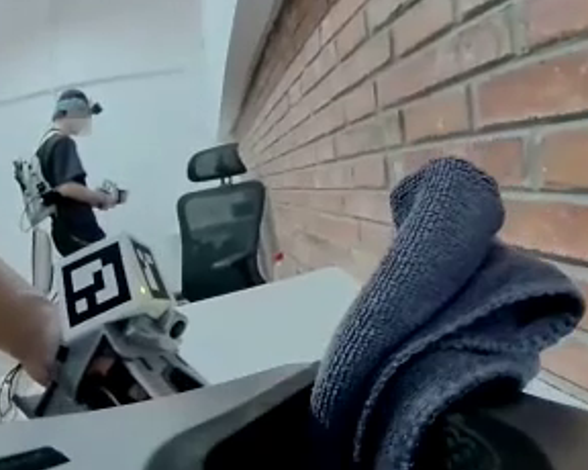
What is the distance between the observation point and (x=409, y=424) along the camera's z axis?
0.065 metres

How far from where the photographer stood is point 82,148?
2.335 meters

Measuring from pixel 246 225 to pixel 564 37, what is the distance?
140.9cm

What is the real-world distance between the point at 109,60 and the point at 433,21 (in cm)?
290.5

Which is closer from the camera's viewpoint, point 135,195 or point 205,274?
point 205,274

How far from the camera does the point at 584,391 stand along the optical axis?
0.186 metres

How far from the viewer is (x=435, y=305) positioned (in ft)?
0.227

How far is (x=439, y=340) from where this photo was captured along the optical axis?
0.222 feet

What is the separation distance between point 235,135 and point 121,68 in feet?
3.900

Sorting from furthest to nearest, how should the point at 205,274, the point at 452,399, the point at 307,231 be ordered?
the point at 205,274
the point at 307,231
the point at 452,399

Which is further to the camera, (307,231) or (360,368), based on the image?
(307,231)

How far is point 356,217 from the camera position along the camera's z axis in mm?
586

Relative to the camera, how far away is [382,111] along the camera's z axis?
1.373 feet

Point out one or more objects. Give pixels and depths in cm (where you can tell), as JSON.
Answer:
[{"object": "cloth", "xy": [444, 301], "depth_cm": 6.9}, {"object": "office chair", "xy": [219, 225], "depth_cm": 152.3}, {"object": "person", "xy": [74, 168]}]

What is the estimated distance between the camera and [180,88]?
2.492m

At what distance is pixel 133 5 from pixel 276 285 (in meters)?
2.926

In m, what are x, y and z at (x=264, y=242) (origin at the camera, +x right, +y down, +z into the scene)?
(-0.152, 0.037, 1.596)

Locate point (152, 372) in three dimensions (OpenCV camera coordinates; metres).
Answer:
(-0.104, 0.099, 0.214)
